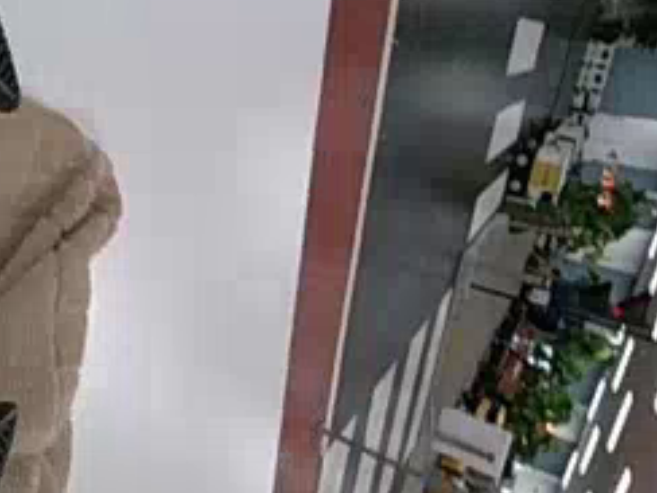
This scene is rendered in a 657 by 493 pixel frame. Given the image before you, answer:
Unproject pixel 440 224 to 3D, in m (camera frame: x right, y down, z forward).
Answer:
(0.962, -0.189, 5.344)

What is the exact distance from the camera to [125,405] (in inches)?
16.77

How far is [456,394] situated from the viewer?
29.724ft

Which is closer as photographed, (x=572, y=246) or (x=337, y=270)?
(x=337, y=270)

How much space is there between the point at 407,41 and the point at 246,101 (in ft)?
10.22

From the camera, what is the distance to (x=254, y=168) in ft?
1.68

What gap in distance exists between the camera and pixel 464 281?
7068mm

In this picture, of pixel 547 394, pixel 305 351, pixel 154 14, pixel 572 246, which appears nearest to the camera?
pixel 154 14

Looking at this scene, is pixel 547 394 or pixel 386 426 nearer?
pixel 386 426

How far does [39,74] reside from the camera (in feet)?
0.93

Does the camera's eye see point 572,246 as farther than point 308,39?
Yes

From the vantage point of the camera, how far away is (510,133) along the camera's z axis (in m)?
7.59

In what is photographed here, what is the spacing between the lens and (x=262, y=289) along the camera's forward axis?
588 mm

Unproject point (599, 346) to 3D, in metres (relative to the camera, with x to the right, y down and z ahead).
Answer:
(5.180, 1.941, 12.051)

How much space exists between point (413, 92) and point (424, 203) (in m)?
1.14

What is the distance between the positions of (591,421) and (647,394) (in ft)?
8.10

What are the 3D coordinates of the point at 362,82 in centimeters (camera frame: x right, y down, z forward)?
(15.2, -79.5, 288.2)

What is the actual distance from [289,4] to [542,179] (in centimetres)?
887.2

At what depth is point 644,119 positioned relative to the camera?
12.43 metres

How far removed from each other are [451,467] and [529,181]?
4.17m

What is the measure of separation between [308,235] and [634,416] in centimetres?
909.8

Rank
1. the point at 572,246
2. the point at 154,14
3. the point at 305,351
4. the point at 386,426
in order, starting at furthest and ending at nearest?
the point at 572,246, the point at 386,426, the point at 305,351, the point at 154,14

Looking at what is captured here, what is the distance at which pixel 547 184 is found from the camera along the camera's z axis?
28.937 ft
